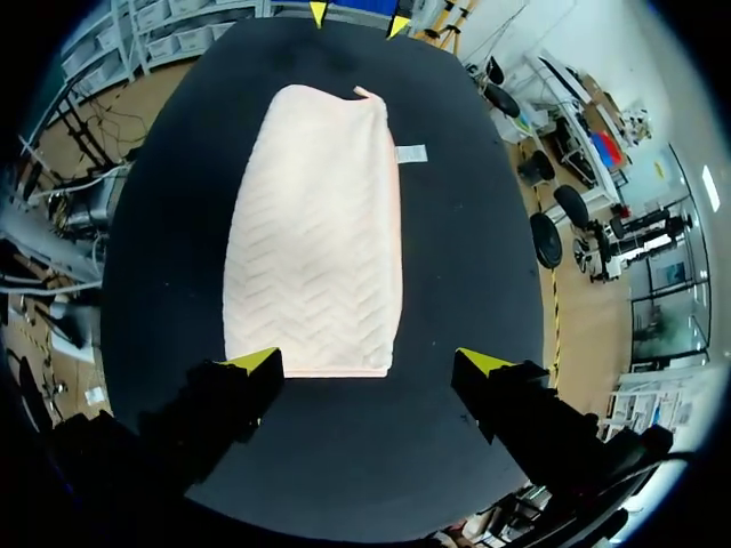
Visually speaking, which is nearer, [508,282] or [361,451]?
[361,451]

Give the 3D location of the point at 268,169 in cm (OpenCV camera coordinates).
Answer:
(-10.9, -10.9, 22.5)

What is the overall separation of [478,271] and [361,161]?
8.43 inches

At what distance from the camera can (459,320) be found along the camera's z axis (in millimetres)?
292

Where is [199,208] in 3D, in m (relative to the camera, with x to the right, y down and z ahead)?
(-0.206, -0.075, 0.228)

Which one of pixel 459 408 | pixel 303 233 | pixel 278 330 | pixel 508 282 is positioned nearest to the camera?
pixel 278 330

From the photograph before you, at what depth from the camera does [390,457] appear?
8.95 inches

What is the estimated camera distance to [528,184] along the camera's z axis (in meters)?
1.453

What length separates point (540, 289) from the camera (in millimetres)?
356

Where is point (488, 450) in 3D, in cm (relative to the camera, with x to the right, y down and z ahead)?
(18.2, 27.8, 26.2)

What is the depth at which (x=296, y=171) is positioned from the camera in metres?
0.233

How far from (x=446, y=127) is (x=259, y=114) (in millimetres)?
319

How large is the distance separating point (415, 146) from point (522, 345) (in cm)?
35.7

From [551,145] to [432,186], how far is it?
106.79 inches

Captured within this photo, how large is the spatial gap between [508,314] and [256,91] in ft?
1.768

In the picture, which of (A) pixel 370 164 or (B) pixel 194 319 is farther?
(A) pixel 370 164

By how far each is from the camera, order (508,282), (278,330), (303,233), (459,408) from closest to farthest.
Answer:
(278,330)
(303,233)
(459,408)
(508,282)

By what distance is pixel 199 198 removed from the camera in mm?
230

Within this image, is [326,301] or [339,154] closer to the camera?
[326,301]

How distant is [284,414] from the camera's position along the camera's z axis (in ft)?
0.689

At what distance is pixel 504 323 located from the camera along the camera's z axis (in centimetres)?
31.3

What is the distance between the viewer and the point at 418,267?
290mm

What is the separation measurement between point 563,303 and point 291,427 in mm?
1969
